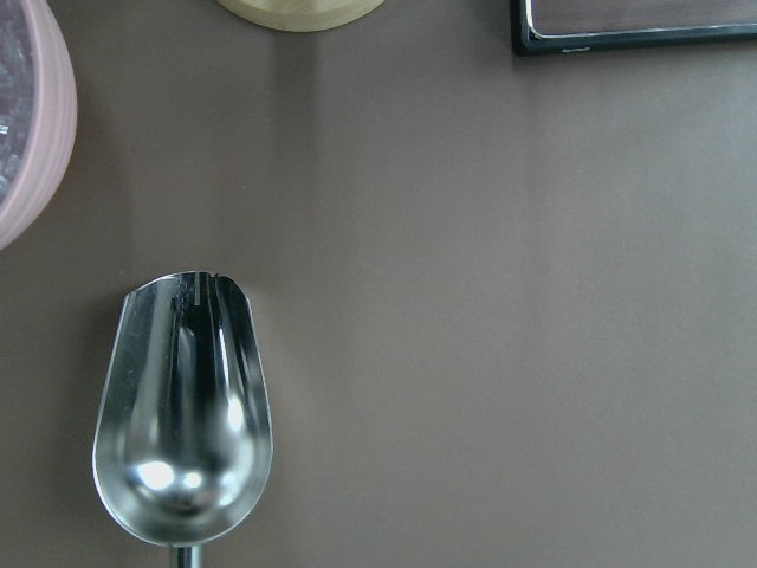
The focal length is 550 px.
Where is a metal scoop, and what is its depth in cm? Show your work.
Position in the image: (182, 452)
Edge pixels: (167, 544), (212, 274)
Size in the image = sqrt((212 - 167)**2 + (544 - 274)**2) = 274 px
Physical size ~ 14.7 cm
Depth = focal length * physical size / size in the image = 550 * 14.7 / 274 = 29.5 cm
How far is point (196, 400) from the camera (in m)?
0.31
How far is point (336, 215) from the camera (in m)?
0.33
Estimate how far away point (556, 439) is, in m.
0.34
